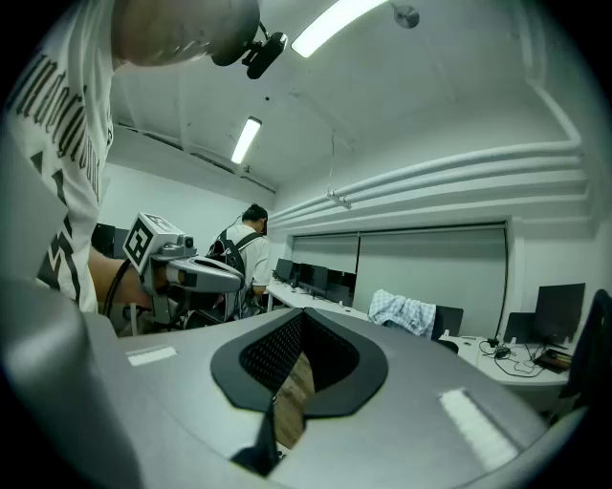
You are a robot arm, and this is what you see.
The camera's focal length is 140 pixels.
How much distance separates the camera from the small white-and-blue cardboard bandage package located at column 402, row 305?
I don't see the small white-and-blue cardboard bandage package anywhere in the frame.

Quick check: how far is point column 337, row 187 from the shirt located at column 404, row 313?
Just about 1.95 m.

